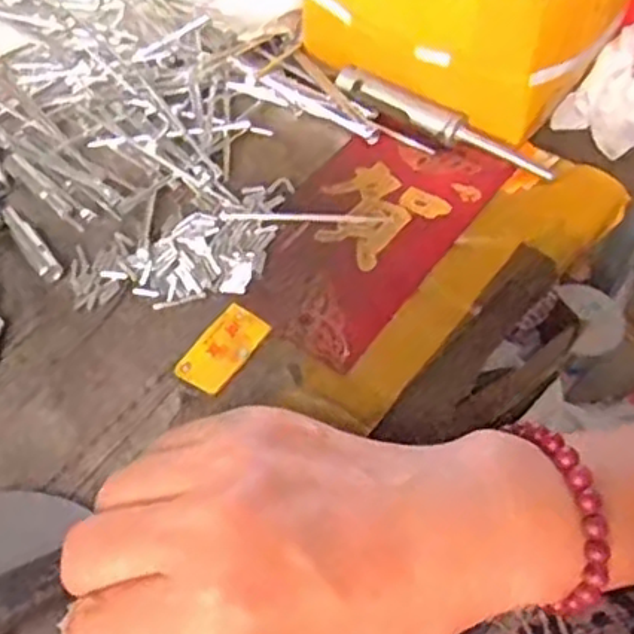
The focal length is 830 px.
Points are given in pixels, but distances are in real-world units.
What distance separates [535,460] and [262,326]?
0.505 feet

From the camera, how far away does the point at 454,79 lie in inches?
17.33

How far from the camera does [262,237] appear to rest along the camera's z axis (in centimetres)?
42.1

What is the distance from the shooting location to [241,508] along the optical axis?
246mm

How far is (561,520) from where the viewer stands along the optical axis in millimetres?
270

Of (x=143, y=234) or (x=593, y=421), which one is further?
(x=593, y=421)

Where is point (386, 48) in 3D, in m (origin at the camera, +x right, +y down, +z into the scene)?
(0.038, -0.149, 0.451)

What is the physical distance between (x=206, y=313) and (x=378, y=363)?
0.283 ft

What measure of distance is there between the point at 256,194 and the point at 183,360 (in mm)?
108

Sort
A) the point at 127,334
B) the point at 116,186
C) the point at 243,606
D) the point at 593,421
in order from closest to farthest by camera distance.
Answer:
the point at 243,606, the point at 127,334, the point at 116,186, the point at 593,421

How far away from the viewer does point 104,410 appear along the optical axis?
36.7cm

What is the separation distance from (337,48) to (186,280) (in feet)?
0.578

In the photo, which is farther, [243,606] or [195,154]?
[195,154]

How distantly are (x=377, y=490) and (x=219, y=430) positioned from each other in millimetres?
54

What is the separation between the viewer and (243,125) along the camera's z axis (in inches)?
17.67

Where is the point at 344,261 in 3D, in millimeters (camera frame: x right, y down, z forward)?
(14, -29, 415)

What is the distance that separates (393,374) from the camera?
0.373 metres

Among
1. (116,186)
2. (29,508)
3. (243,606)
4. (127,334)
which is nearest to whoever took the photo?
(243,606)

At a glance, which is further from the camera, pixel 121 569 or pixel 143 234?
pixel 143 234

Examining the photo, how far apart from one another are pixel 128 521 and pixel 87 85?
0.297 m

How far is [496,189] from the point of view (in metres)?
0.446

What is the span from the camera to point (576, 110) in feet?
1.536

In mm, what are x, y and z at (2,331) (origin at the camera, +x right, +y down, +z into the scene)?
(-145, 6, 384)
